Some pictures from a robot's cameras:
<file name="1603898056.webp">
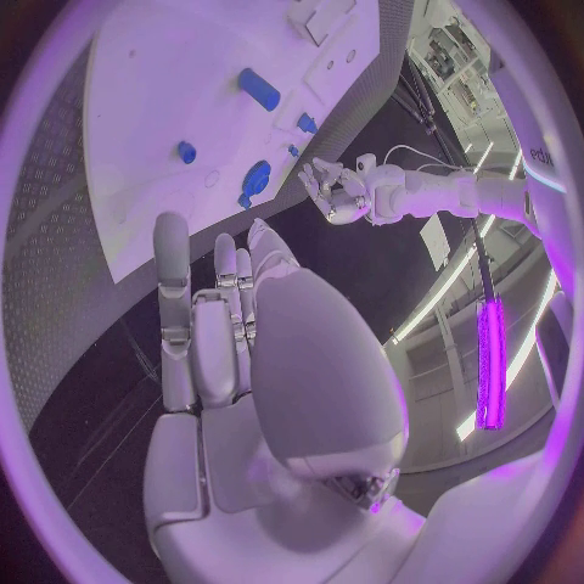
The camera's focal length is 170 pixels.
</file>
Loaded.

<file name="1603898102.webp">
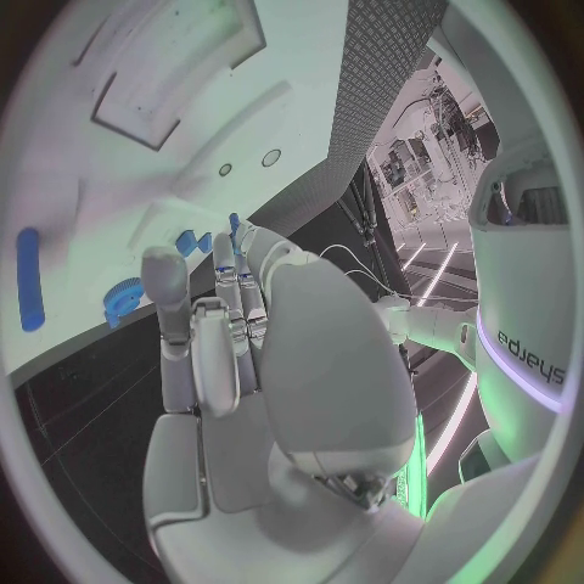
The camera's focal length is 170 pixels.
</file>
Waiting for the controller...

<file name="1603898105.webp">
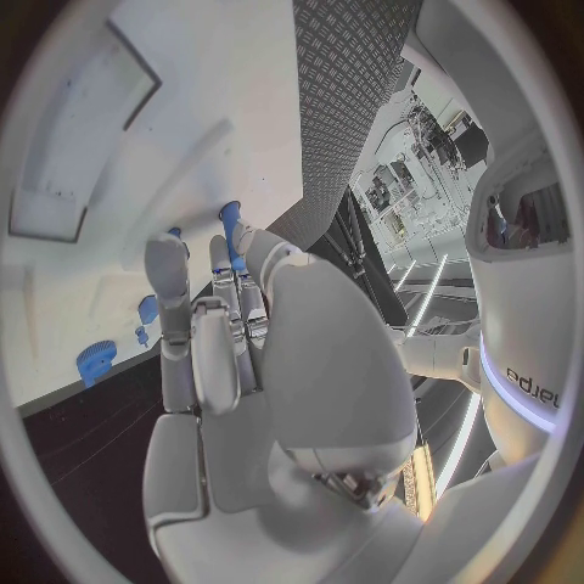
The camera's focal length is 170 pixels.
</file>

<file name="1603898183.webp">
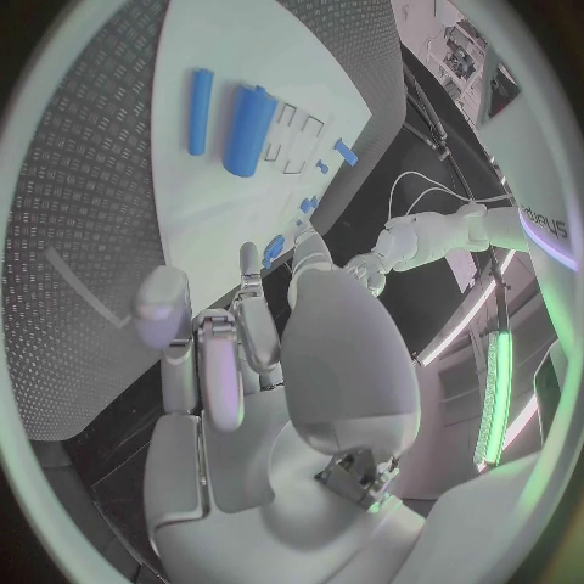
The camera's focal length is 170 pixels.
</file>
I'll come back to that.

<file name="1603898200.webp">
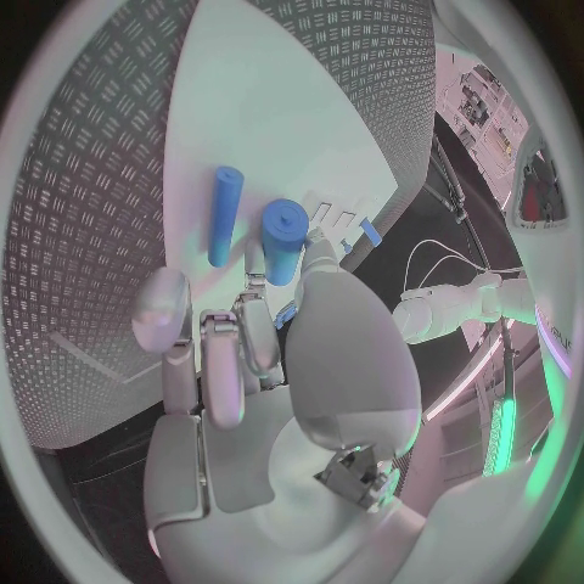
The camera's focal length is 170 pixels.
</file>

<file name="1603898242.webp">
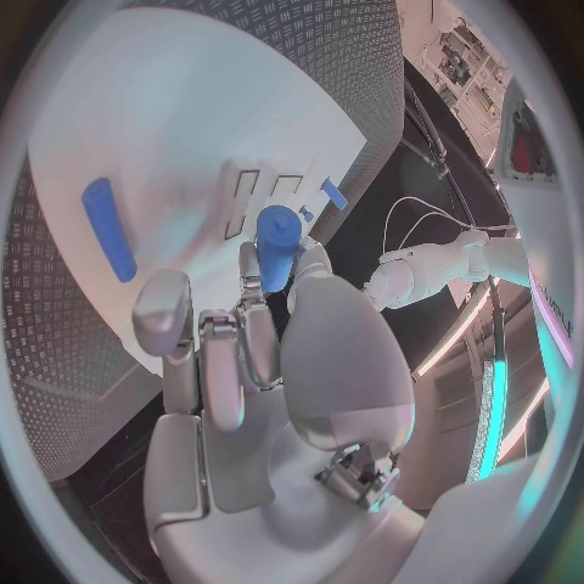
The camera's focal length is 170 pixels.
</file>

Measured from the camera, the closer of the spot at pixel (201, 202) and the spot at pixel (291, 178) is the spot at pixel (201, 202).
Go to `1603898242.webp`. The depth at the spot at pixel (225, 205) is eleven centimetres.
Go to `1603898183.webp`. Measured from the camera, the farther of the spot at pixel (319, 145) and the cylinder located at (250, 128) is the spot at pixel (319, 145).
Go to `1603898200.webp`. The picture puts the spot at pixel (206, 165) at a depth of six centimetres.
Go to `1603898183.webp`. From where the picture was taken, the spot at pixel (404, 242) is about thirty-two centimetres away.
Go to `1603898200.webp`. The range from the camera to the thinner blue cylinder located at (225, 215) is seven centimetres.
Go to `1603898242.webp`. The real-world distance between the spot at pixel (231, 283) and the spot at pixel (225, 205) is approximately thirteen centimetres.
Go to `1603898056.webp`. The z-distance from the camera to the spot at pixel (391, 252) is ninety-one centimetres.
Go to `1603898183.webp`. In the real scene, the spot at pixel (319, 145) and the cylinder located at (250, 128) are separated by sixteen centimetres, point to point.
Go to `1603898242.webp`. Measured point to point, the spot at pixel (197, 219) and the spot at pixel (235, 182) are four centimetres apart.
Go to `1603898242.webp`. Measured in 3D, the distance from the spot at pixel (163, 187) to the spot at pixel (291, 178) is ten centimetres.
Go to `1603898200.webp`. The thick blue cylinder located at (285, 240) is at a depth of eleven centimetres.
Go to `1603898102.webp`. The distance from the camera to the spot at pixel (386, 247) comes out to one hundred twenty-nine centimetres.
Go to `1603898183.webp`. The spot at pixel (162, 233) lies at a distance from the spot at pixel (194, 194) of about five centimetres.
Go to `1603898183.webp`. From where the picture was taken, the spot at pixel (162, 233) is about thirteen centimetres away.
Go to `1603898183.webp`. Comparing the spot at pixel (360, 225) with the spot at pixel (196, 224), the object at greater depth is the spot at pixel (360, 225).
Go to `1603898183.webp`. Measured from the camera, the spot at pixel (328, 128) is twenty centimetres away.
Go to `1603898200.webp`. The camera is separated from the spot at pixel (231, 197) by seven centimetres.
